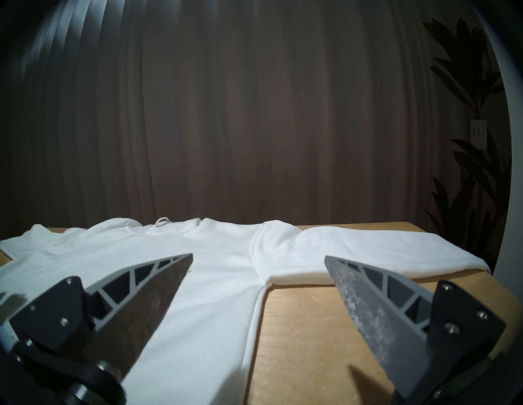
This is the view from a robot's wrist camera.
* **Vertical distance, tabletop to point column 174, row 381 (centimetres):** 0
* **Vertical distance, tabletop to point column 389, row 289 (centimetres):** 11
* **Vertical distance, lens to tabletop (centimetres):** 17
